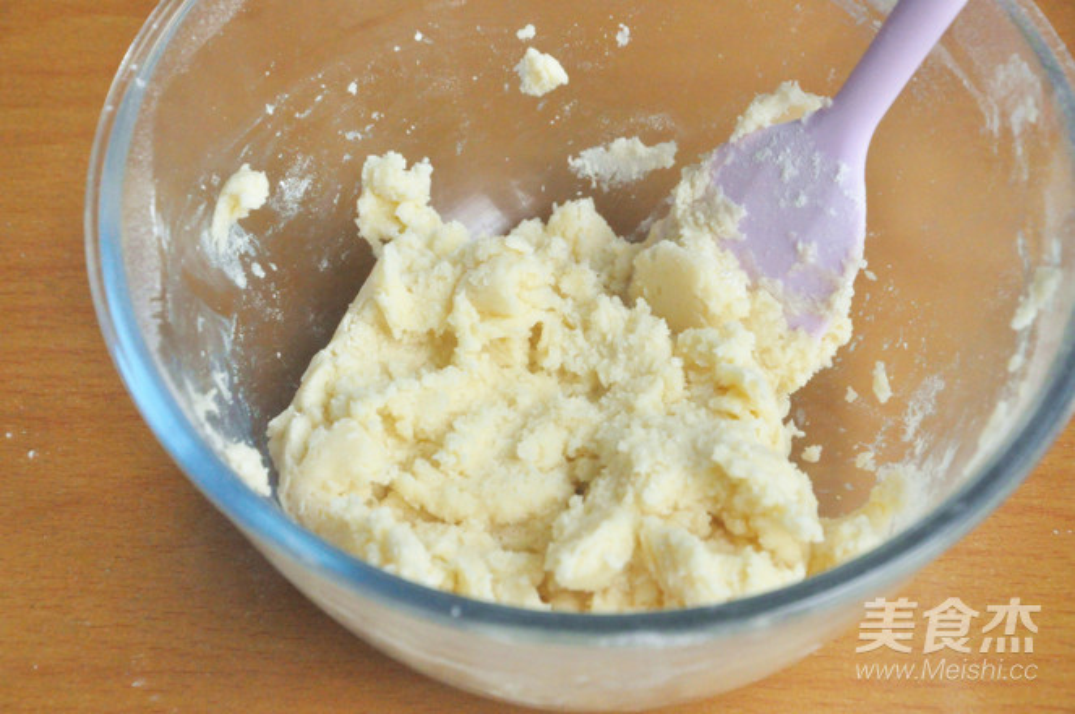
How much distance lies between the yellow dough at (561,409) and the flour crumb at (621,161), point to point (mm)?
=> Roughly 89 millimetres.
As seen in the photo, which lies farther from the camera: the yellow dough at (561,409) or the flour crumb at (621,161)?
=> That's the flour crumb.
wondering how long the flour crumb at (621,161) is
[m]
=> Roughly 0.027 metres.
